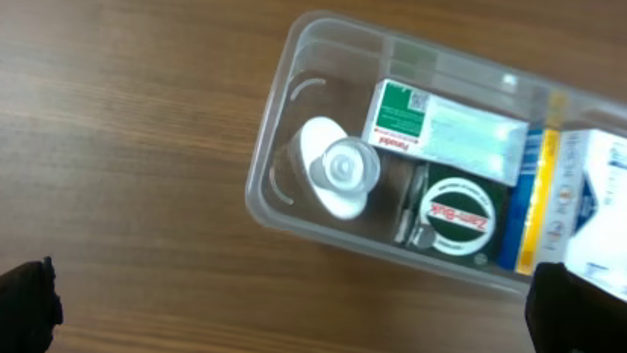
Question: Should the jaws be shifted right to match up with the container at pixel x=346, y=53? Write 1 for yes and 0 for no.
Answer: 1

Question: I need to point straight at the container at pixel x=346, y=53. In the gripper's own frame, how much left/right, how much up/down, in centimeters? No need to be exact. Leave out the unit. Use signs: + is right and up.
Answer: [4, -4]

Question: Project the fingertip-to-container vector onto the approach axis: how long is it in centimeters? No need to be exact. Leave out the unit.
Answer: 26

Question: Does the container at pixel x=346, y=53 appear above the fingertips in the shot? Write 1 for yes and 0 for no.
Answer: 1

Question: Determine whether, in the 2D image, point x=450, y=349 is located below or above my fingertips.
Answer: below

